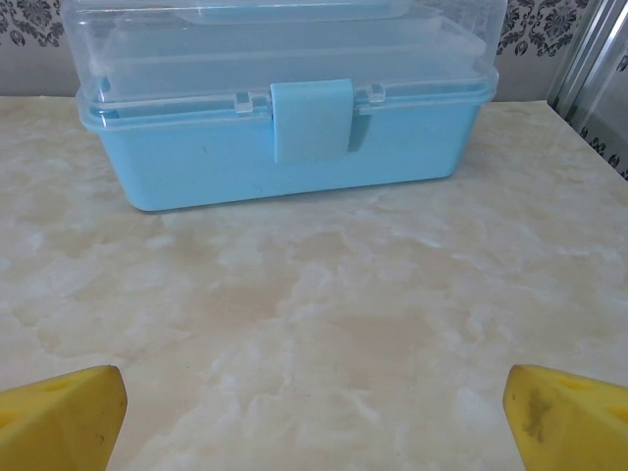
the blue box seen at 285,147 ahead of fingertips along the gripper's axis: 17 cm
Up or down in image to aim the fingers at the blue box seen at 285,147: up
